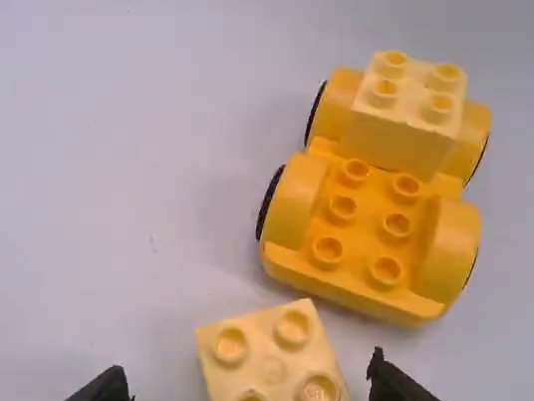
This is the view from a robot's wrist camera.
Does moving the paler block near (405,111) to the image centre require increasing its x-coordinate?
A. yes
B. no
=> B. no
Starting a slow downward pan at the top of the picture, which would a viewer see before the other: the yellow block near (287,399) or the paler block near (405,111)?
A. the paler block
B. the yellow block
=> A. the paler block
Which side of the image is free of the paler block near (405,111), right or left?
A. right
B. left
=> B. left
